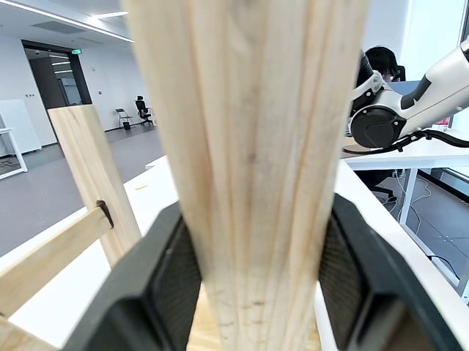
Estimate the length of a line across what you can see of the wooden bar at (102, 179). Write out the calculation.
True size ≈ 4.0 cm
Opposite edges: (78, 189), (118, 173)
Size in the image = √((118 - 78)² + (189 - 173)²) = 43 px
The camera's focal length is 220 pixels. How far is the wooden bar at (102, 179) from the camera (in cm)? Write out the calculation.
Distance = focal length × true size / size in the image = 220 × 4.0 / 43 = 20.5 cm
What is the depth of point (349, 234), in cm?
6.1
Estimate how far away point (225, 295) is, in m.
0.08
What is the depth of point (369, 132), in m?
0.32
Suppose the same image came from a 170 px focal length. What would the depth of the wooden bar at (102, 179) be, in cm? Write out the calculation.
Distance = focal length × true size / size in the image = 170 × 4.0 / 43 = 15.8 cm
